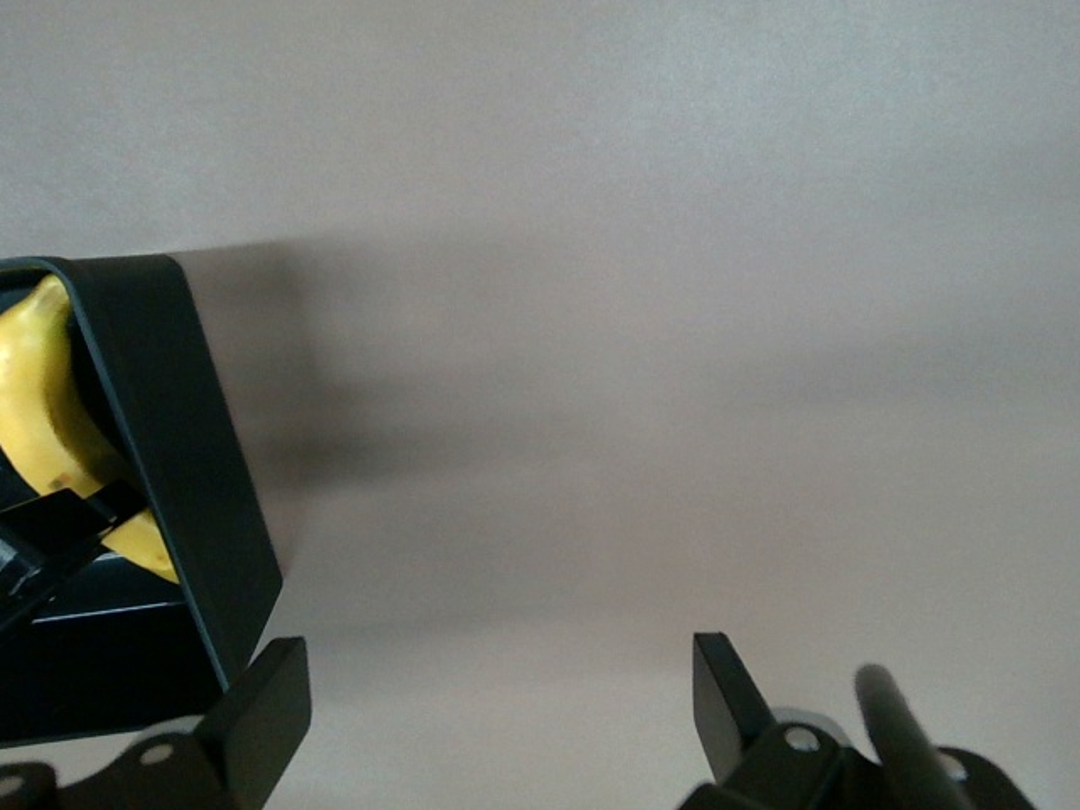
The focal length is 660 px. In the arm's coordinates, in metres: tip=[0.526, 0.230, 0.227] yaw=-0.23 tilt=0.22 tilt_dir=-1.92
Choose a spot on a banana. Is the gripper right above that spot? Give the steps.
Banana: at (54, 446)
Where the gripper would land: (531, 380)
Offset right in the picture ≈ -0.224 m
Offset up in the picture ≈ -0.005 m
Picture right, in the arm's axes = (cos(yaw), sin(yaw)) = (cos(-0.23), sin(-0.23)) = (0.974, -0.228)
Picture up, in the arm's axes = (-sin(yaw), cos(yaw)) = (0.228, 0.974)
Move = offset right · picture right + offset up · picture up = -0.224 · (0.974, -0.228) + (-0.005) · (0.228, 0.974) = (-0.219, 0.046) m
Target = tip + move = (0.526, 0.230) + (-0.219, 0.046) = (0.307, 0.276) m
Distance to move = √((-0.219)² + 0.046²) = 0.224 m
Lined up (within 0.02 m)? 0.224 ≥ 0.02, so no
